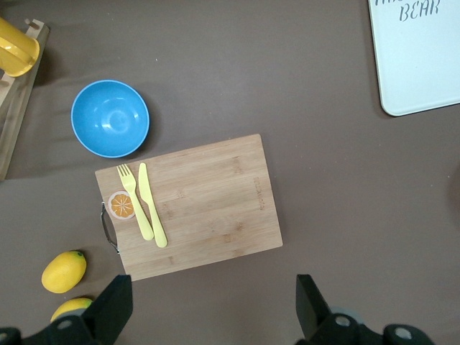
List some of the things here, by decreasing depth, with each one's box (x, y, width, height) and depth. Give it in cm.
wooden cutting board: [96, 134, 186, 146], 56.0 cm
yellow knife: [138, 162, 29, 86], 55.9 cm
yellow lemon: [50, 298, 42, 24], 55.6 cm
white tray: [369, 0, 91, 116], 55.1 cm
yellow fork: [116, 164, 38, 76], 54.0 cm
yellow lemon: [42, 251, 44, 42], 52.7 cm
blue bowl: [71, 80, 79, 78], 52.4 cm
wooden mug rack: [0, 19, 50, 162], 49.6 cm
yellow mug: [0, 18, 40, 59], 42.8 cm

